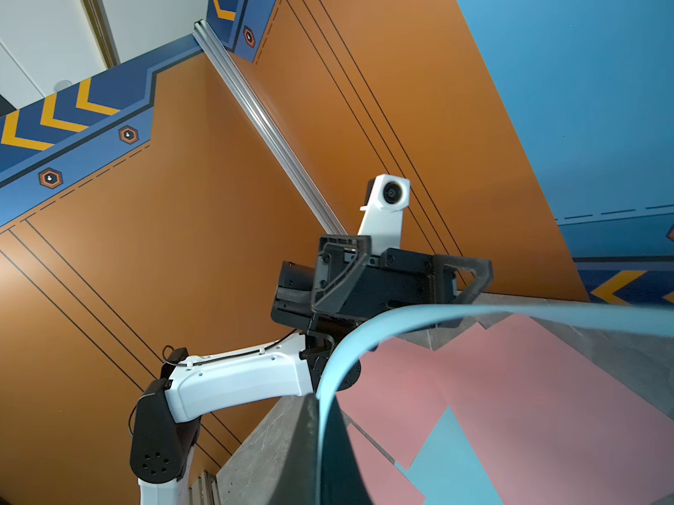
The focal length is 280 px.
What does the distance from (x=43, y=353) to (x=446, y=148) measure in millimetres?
968

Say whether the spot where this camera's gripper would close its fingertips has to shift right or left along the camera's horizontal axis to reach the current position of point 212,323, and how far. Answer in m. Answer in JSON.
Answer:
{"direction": "left", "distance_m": 0.356}

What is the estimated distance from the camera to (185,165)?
2.546 ft

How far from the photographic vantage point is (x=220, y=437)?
794mm

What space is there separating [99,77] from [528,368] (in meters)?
1.113

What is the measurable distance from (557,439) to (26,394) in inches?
39.68

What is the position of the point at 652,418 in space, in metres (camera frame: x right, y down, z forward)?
(0.372, 0.183, 0.364)

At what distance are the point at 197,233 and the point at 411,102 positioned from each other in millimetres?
630

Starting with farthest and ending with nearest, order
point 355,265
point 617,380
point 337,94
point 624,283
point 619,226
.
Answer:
point 337,94 → point 624,283 → point 619,226 → point 617,380 → point 355,265

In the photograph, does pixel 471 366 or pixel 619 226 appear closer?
pixel 619 226

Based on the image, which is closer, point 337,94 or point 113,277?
point 337,94

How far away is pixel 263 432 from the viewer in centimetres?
75.8

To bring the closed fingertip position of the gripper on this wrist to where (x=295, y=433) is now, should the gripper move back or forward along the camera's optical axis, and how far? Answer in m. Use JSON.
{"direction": "back", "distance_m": 0.020}

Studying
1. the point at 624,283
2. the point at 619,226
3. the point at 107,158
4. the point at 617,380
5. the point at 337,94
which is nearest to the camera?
the point at 617,380

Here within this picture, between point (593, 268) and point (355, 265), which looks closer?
point (355, 265)

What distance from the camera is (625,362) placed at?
0.421m

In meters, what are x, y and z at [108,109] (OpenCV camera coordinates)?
(-0.590, -0.345, 0.687)

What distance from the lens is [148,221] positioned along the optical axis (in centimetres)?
72.5

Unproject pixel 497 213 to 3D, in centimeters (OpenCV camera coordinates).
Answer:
(30.3, -6.9, 55.5)

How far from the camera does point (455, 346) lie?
0.614m

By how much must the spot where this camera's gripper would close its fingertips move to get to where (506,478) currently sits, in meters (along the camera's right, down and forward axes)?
(0.228, 0.231, 0.300)

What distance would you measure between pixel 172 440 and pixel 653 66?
2.238 ft

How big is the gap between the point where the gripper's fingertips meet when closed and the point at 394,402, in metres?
0.563

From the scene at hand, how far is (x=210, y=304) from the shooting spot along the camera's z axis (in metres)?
0.796

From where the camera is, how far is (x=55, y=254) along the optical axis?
0.629 metres

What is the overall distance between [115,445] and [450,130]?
1.004m

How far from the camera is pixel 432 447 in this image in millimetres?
478
